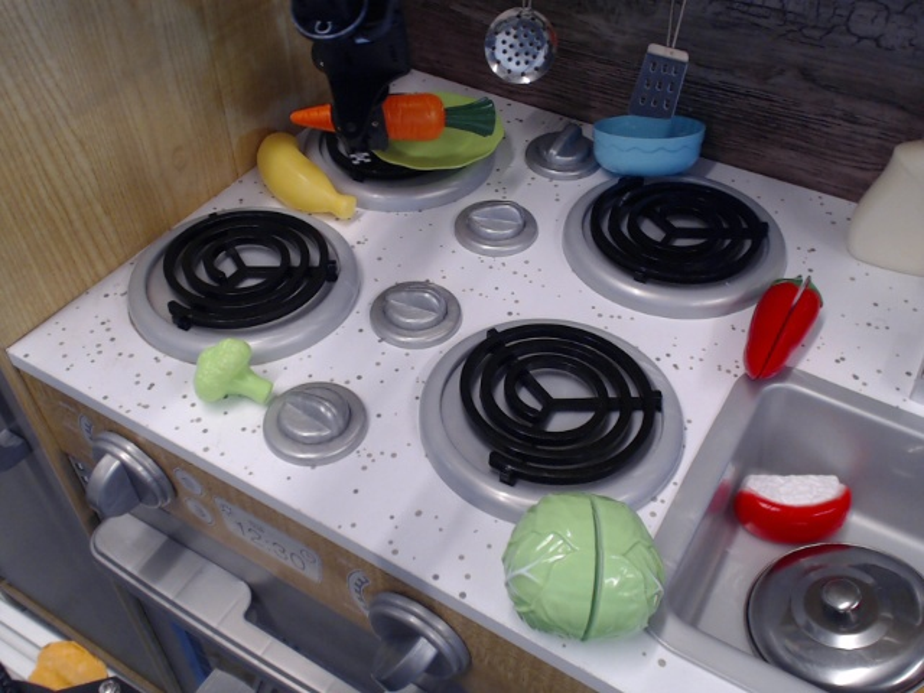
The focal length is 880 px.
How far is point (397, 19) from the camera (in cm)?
45.5
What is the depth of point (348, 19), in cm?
44.7
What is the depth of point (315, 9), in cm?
44.0
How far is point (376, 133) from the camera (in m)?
0.512
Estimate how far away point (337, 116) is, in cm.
48.5
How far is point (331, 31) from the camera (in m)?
0.448
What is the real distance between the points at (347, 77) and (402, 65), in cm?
3.2
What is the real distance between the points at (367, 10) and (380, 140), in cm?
8.6
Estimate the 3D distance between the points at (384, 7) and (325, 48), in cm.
3.8
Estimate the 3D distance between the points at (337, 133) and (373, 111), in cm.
2.5
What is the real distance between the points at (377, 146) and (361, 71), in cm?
6.4
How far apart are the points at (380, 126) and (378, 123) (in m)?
0.003
